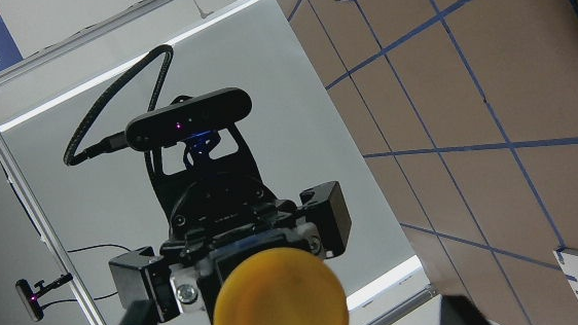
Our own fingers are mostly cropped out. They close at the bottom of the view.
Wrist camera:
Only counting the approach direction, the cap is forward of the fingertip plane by 0.009 m.
